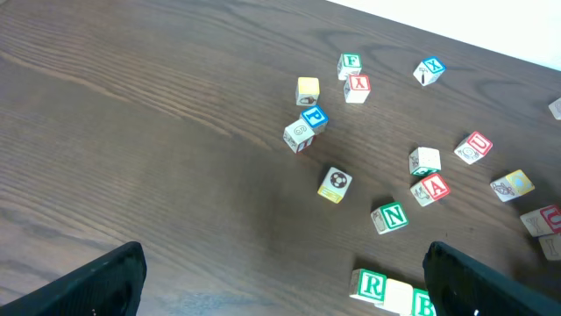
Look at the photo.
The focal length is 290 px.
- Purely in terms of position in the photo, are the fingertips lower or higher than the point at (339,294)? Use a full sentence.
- In the photo, the fingertips appear higher than the point at (339,294).
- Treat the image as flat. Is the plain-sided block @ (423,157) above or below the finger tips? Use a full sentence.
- In the image, the plain-sided block @ (423,157) is above the finger tips.
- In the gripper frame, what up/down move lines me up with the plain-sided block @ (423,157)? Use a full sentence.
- For the arm to point straight at the plain-sided block @ (423,157), its up/down shift in the gripper's frame is 3.8 inches down.
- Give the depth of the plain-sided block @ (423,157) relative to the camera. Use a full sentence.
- The scene depth at the plain-sided block @ (423,157) is 15.1 inches.
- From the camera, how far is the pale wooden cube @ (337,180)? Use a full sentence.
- The distance between the camera and the pale wooden cube @ (337,180) comes out to 14.0 inches.
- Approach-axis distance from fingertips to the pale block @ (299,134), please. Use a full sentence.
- Looking down the gripper's axis, the fingertips are behind the pale block @ (299,134) by 11.2 inches.
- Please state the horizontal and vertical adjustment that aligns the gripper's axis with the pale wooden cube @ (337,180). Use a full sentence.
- The in-plane displacement from the gripper axis to the pale wooden cube @ (337,180) amounts to 2.7 inches right and 4.3 inches down.
